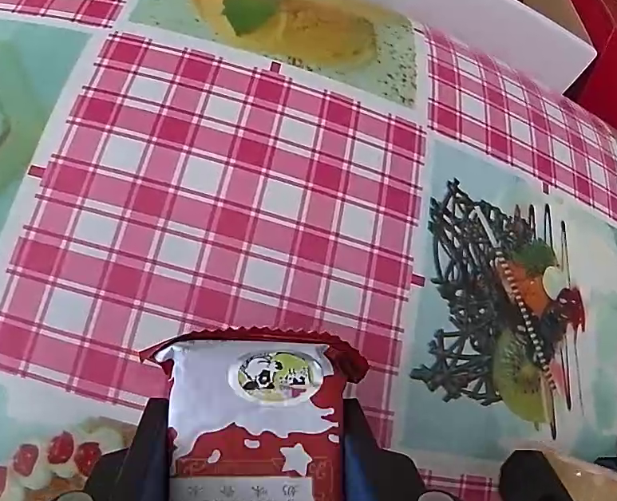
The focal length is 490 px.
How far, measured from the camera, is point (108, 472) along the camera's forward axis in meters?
0.083

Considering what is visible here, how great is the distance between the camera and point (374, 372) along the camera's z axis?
14.7cm

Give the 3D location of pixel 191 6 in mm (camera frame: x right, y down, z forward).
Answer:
(-43, -96, 171)

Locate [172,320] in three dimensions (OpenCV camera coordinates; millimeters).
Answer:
(-38, 20, 133)

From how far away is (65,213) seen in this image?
0.133 m

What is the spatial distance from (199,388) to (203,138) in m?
0.085

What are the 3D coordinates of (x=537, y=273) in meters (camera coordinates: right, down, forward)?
(0.092, 0.008, 0.182)

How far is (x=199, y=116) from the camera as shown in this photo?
15.6 centimetres

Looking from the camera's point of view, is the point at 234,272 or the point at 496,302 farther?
the point at 496,302

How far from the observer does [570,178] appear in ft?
0.673

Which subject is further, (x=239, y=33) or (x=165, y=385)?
(x=239, y=33)

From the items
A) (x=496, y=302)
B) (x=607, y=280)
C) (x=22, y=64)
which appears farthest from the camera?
(x=607, y=280)

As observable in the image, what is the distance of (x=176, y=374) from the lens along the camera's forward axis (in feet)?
0.350

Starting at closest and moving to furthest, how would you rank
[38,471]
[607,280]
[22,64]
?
[38,471], [22,64], [607,280]

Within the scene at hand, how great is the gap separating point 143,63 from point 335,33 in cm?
8.0

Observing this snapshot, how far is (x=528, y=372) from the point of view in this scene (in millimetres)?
167

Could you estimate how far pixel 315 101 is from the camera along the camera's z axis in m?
0.172

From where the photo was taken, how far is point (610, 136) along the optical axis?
0.236 metres

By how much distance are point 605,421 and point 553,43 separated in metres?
0.199

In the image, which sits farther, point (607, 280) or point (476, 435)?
point (607, 280)

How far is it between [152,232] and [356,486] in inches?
3.61

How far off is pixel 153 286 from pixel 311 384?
5.7 cm
